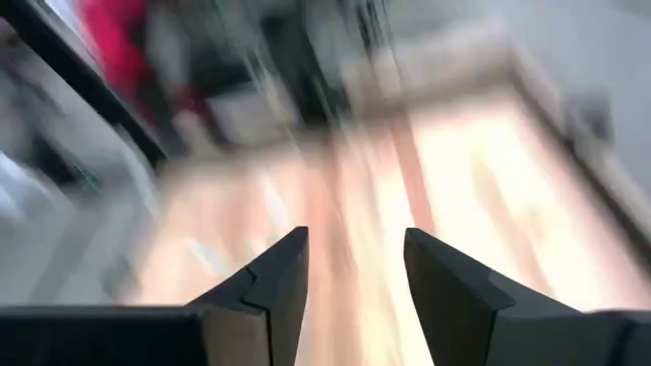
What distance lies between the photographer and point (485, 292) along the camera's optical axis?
0.064 m

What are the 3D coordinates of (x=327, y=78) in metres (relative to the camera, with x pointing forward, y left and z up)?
(0.635, -0.002, 0.203)

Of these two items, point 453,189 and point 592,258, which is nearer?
point 592,258

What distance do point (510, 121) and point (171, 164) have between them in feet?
2.248

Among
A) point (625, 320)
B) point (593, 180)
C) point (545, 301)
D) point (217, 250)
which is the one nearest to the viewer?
point (625, 320)

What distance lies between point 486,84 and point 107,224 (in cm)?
219.5

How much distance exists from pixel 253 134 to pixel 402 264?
17.04 inches

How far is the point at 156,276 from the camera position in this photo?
563mm

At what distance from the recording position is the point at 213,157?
0.722 meters

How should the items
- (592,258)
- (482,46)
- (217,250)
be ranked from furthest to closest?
(482,46)
(217,250)
(592,258)

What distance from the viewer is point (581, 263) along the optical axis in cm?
37.8

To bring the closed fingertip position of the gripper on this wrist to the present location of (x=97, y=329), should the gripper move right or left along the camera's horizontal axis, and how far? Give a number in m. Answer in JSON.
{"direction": "left", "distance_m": 0.035}

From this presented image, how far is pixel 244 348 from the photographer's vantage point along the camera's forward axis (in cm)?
4.9

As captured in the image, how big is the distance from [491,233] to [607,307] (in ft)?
0.443

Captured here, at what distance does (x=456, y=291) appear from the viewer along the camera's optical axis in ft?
0.232

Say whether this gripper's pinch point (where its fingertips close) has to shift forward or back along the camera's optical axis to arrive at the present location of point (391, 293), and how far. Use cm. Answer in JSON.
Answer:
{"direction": "forward", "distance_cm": 31.5}

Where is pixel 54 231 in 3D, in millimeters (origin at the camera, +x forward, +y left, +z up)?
(2135, 1773, -308)

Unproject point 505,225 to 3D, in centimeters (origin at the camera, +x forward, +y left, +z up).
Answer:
(43.5, -23.8, -5.4)

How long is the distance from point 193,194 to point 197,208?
0.048 metres

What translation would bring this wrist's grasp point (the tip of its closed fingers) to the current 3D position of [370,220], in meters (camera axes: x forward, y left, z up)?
(0.397, -0.058, -0.036)

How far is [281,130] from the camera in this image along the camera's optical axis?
27.73 inches

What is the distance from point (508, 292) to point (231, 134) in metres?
0.714

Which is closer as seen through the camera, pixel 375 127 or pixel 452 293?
pixel 452 293

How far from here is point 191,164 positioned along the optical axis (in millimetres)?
730

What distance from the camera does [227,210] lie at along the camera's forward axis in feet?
2.015

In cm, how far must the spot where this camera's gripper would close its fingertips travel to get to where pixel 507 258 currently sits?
37.5
